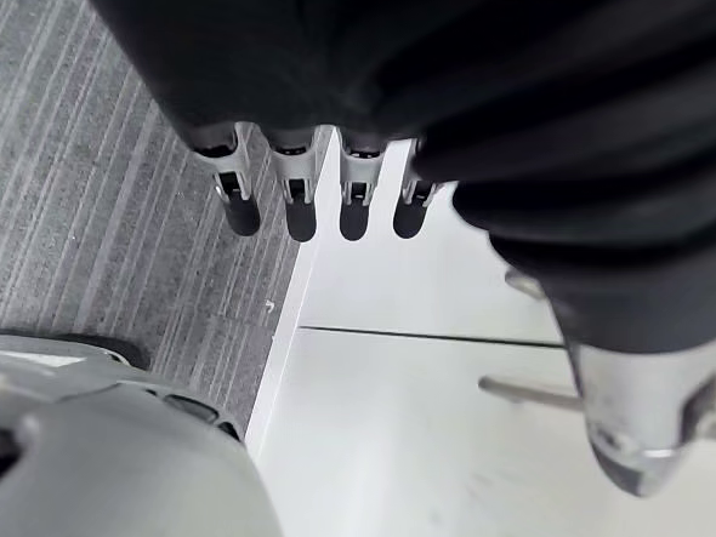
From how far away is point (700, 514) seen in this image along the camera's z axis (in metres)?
0.12

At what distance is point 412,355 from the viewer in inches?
10.85

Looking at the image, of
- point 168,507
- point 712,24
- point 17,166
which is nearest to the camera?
point 712,24

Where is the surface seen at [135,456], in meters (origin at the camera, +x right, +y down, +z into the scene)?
(-0.072, 0.060, 0.116)

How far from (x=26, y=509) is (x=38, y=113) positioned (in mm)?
563

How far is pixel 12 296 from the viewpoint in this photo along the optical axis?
446 millimetres

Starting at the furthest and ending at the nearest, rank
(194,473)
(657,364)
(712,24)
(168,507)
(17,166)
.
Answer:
(17,166) → (194,473) → (168,507) → (657,364) → (712,24)

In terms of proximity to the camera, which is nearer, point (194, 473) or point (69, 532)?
point (69, 532)

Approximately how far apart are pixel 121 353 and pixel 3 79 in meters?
0.37

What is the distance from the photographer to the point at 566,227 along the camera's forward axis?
0.06 meters

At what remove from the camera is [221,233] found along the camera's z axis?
561 millimetres

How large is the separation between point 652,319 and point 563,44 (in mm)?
48

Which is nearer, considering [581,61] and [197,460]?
[581,61]

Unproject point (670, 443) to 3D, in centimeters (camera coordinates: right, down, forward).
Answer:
(8.1, 4.5, 9.3)

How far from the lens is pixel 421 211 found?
15.3cm

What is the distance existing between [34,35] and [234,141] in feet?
1.91

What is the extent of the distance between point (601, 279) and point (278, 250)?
22.35 inches

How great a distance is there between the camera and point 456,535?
19.6 cm

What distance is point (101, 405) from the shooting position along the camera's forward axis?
132 mm

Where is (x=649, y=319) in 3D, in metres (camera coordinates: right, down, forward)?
(0.051, 0.009, 0.064)

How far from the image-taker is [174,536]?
0.340ft

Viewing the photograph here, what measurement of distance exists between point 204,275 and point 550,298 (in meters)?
0.54
